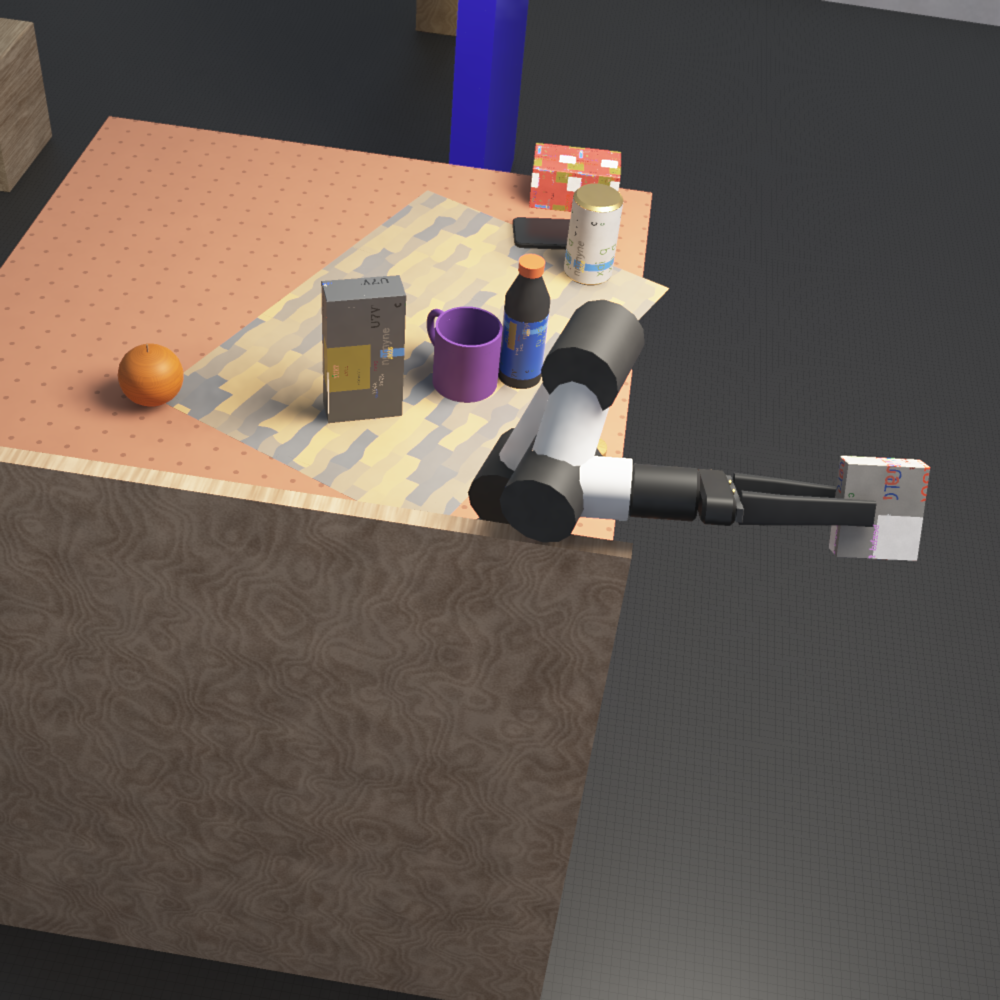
I'd like the distance from the camera to the box at <363, 347>. Answer in m. Number only.
1.55
Give me the direct distance from the surface at <447, 377> to the bottle at <524, 325>. Answer in m. Number only.
0.11
From where the camera stands, is the surface at <622, 232> or the bottle at <524, 325> closer?
bottle at <524, 325>
Please estimate how far the surface at <448, 342> lies from the can at <593, 234>. Answer in m. Number only.
0.31
What's the z-distance of the surface at <448, 342> from the camera, in m? Number only.
1.61
From this vantage point, how far off is the can at <593, 234>, in m? Number only.
1.80
Please determine whether the surface at <753, 521> is closer to the camera than the surface at <356, 275>.
Yes.
